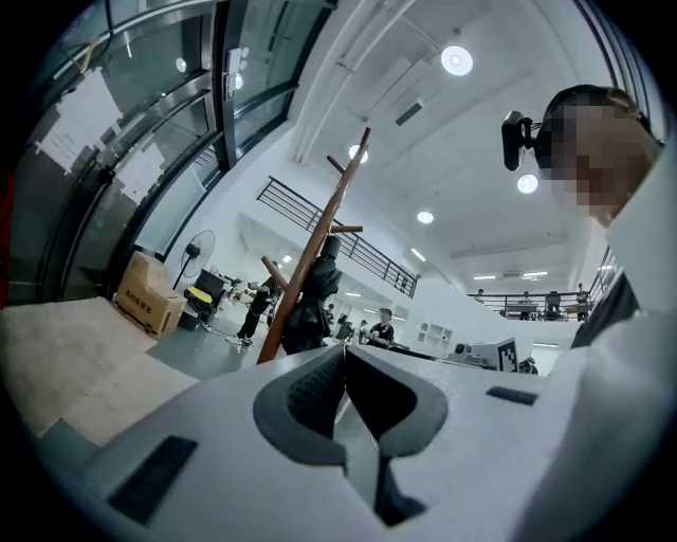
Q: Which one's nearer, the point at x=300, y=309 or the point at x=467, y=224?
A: The point at x=300, y=309
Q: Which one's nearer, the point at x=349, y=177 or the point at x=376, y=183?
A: The point at x=349, y=177
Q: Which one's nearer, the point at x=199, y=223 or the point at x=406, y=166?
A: The point at x=199, y=223
